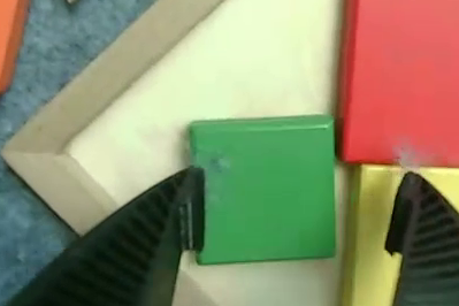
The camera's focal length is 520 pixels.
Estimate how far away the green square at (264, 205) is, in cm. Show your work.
Real size ≈ 3.5 cm
Edge pixels: (261, 119), (267, 260)
Size in pixels = √((267 - 261)² + (260 - 119)²) = 141 px
Distance from the camera = focal length × real size / size in pixels = 520 × 3.5 / 141 = 12.9 cm
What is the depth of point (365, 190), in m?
0.13
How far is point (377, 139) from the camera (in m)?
0.12
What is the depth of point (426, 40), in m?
0.12
